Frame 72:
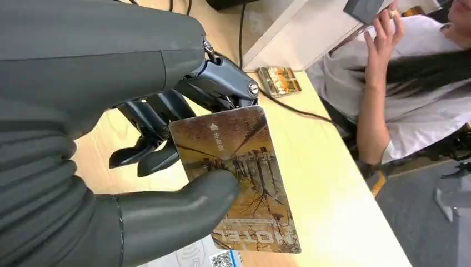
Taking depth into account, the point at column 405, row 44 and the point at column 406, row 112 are 17 centimeters apart.
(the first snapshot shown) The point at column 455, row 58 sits 52 centimeters from the camera.
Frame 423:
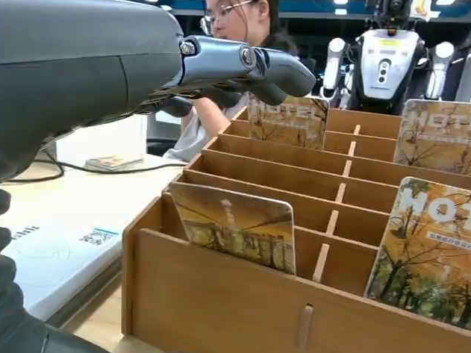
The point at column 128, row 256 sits 12 centimeters from the camera.
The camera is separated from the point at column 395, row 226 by 10 centimeters.
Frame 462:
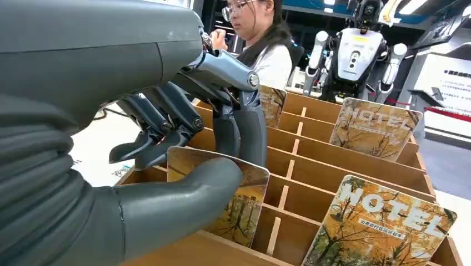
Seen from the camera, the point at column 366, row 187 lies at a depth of 9 centimeters.
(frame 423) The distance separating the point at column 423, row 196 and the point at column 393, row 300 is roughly 3 centimeters.
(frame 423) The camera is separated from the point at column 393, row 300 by 10 centimeters.
